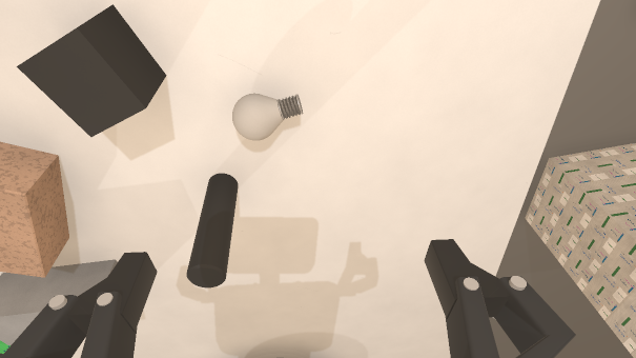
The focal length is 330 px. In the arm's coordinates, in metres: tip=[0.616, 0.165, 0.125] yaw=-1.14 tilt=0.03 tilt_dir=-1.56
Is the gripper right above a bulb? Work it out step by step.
Bulb: at (263, 114)
Going straight down, the gripper lands at: (284, 116)
Offset right in the image ≈ -0.011 m
Offset up in the image ≈ 0.014 m
Image right, in the arm's axes = (cos(yaw), sin(yaw)) = (cos(-1.14), sin(-1.14)) = (0.418, -0.909)
Image up, in the arm's axes = (-sin(yaw), cos(yaw)) = (0.909, 0.418)
Move = offset right × image right + offset up × image up = -0.011 × (0.418, -0.909) + 0.014 × (0.909, 0.418) = (0.008, 0.016) m
New position = tip + move = (0.616, 0.165) + (0.008, 0.016) = (0.624, 0.181) m
Distance to move = √(0.008² + 0.016²) = 0.018 m
Lined up (within 0.02 m)? 0.018 < 0.02, so yes
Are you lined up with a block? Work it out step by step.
Block: at (97, 73)
Going straight down, the gripper lands at: (284, 116)
Offset right in the image ≈ -0.080 m
Offset up in the image ≈ 0.047 m
Image right, in the arm's axes = (cos(yaw), sin(yaw)) = (cos(-1.14), sin(-1.14)) = (0.418, -0.909)
Image up, in the arm's axes = (-sin(yaw), cos(yaw)) = (0.909, 0.418)
Move = offset right × image right + offset up × image up = -0.080 × (0.418, -0.909) + 0.047 × (0.909, 0.418) = (0.009, 0.092) m
New position = tip + move = (0.616, 0.165) + (0.009, 0.092) = (0.625, 0.257) m
Distance to move = √(0.009² + 0.092²) = 0.092 m
Lined up (within 0.02 m)? 0.092 ≥ 0.02, so no
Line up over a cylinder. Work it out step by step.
Cylinder: at (213, 233)
Going straight down, the gripper lands at: (284, 116)
Offset right in the image ≈ -0.045 m
Offset up in the image ≈ -0.041 m
Image right, in the arm's axes = (cos(yaw), sin(yaw)) = (cos(-1.14), sin(-1.14)) = (0.418, -0.909)
Image up, in the arm's axes = (-sin(yaw), cos(yaw)) = (0.909, 0.418)
Move = offset right × image right + offset up × image up = -0.045 × (0.418, -0.909) + (-0.041) × (0.909, 0.418) = (-0.056, 0.024) m
New position = tip + move = (0.616, 0.165) + (-0.056, 0.024) = (0.560, 0.189) m
Distance to move = √((-0.056)² + 0.024²) = 0.061 m
Lined up to begin with (within 0.02 m)? 0.061 ≥ 0.02, so no
